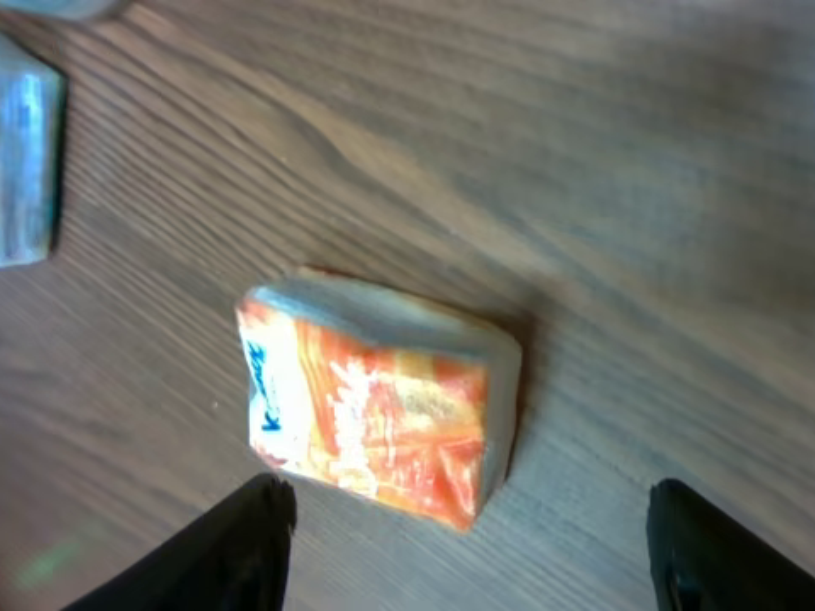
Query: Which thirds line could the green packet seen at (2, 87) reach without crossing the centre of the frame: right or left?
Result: Left
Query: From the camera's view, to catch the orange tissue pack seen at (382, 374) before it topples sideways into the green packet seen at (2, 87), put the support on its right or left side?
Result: Left
